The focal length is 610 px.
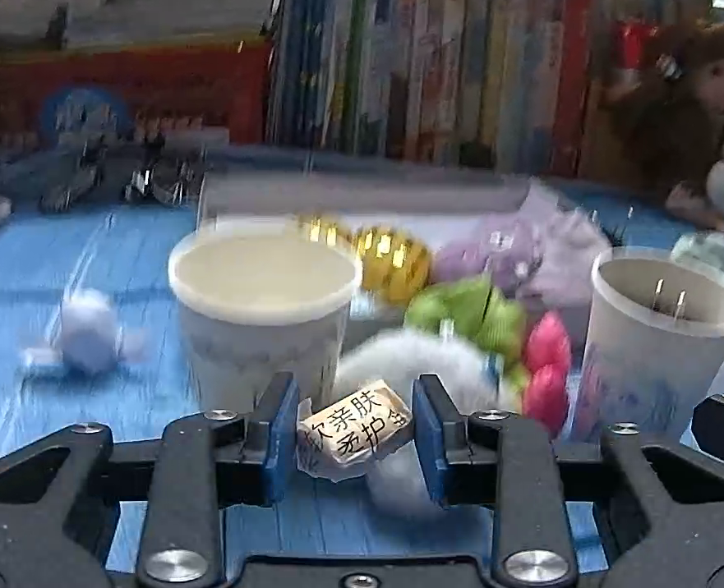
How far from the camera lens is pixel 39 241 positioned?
42.7cm

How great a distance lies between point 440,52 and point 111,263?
16.98 inches

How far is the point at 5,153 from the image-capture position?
0.554 metres

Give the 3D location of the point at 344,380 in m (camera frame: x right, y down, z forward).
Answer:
(-0.007, 0.037, 0.258)

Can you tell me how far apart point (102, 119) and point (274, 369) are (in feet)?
1.525

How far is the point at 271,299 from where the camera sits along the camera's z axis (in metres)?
0.270

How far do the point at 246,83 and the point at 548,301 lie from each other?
37.4 cm

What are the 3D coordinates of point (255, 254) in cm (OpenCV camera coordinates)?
(-4.7, -1.7, 26.6)

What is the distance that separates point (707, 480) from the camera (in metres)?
0.079

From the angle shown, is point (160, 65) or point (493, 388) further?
point (160, 65)

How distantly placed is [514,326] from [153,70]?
45.1 centimetres

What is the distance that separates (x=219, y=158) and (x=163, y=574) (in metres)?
0.570

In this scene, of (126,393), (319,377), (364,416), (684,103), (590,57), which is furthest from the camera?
(590,57)

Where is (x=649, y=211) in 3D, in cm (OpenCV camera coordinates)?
(31.3, -8.5, 61.2)

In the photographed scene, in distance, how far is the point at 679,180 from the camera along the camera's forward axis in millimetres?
598

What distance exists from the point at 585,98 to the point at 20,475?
0.706 meters

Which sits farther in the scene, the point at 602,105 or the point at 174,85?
the point at 602,105

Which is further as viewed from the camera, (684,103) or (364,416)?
(684,103)

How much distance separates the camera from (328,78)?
605mm

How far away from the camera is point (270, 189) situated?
0.504 metres

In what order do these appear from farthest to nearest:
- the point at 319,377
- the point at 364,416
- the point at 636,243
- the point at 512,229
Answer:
1. the point at 636,243
2. the point at 512,229
3. the point at 319,377
4. the point at 364,416

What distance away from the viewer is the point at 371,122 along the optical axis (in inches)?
25.91

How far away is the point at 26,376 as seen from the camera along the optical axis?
29.1cm
